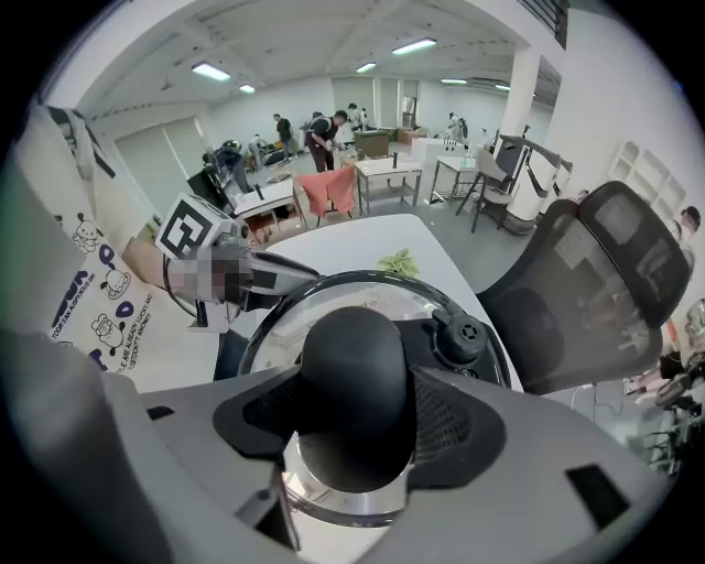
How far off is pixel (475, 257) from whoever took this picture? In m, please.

About 1.48 m from the camera.

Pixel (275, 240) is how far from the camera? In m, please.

The depth is 1.81 m.

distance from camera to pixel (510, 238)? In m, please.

Its depth is about 1.60 m.

